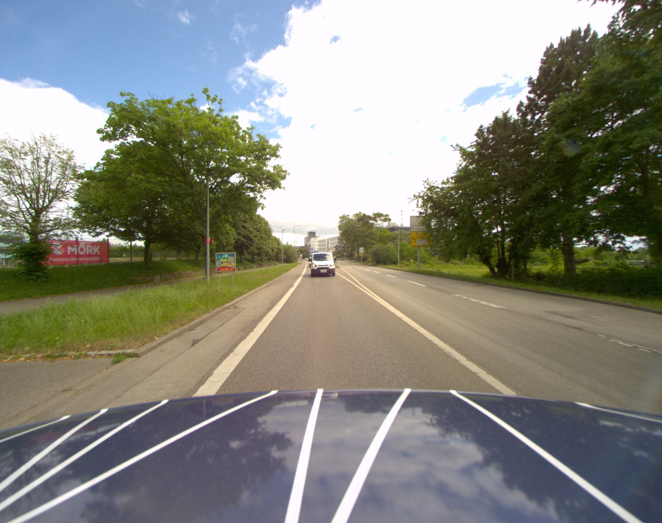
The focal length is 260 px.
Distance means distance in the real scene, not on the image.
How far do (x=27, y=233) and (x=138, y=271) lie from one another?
858 centimetres

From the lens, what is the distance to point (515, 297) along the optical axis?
1067 cm

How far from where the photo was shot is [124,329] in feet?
16.4

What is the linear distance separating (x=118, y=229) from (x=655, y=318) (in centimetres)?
2967

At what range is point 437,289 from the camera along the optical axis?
13.4 m

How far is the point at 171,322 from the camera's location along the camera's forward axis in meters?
5.89

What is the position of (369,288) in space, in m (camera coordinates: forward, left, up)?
(13.13, -1.91, -1.38)

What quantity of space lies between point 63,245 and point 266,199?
10.5 metres

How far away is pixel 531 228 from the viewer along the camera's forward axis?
1821 cm

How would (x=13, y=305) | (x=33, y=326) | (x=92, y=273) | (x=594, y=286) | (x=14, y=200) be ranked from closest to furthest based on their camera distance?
(x=33, y=326) → (x=13, y=305) → (x=14, y=200) → (x=594, y=286) → (x=92, y=273)

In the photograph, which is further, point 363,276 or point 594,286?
point 363,276

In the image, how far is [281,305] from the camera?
906cm

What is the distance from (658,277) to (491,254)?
12657 millimetres

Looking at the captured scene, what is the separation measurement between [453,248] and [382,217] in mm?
34034

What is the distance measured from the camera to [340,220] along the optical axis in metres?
76.5

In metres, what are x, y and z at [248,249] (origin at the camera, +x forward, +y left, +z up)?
(40.59, 13.28, 1.91)

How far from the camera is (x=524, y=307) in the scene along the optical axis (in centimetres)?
888

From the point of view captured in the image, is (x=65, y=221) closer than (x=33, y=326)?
No

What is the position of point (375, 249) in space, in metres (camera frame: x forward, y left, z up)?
(46.94, -7.95, 2.23)

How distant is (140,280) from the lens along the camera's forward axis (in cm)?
1792

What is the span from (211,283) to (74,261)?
10.4m

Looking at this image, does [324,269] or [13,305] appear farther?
[324,269]

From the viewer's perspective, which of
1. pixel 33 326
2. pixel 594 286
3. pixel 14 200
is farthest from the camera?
pixel 594 286
